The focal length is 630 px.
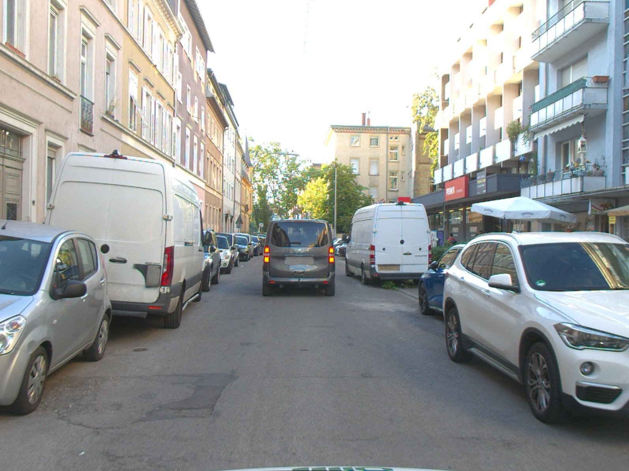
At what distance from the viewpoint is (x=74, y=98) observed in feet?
56.7

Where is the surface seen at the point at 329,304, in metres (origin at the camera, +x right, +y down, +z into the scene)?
(0.34, 1.46, 14.09)

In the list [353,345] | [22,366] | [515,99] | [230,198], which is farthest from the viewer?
[230,198]

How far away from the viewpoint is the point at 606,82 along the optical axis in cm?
2137

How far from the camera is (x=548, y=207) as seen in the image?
72.8ft

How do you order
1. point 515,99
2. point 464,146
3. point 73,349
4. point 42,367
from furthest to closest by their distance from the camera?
point 464,146 → point 515,99 → point 73,349 → point 42,367

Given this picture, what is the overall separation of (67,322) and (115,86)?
1700 cm

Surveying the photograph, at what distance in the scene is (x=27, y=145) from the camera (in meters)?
14.8

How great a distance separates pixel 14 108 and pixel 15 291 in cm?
918

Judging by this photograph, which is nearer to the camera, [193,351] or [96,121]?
[193,351]

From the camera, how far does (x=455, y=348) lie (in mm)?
8316

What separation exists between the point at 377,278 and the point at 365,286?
1.33 m

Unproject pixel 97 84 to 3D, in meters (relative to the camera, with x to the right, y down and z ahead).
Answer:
(-6.74, -4.49, 19.65)

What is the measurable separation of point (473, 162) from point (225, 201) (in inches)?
919

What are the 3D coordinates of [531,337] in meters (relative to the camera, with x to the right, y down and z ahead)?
(2.01, 0.90, 5.89)

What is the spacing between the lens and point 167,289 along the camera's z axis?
9.31 metres

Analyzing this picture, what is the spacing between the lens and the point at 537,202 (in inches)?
910

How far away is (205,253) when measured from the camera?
14.9m

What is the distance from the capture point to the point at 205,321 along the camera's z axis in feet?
37.9

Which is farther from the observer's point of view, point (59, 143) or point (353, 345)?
point (59, 143)

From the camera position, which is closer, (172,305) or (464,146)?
(172,305)

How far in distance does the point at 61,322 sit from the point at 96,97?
588 inches

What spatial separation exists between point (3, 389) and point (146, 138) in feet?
75.6
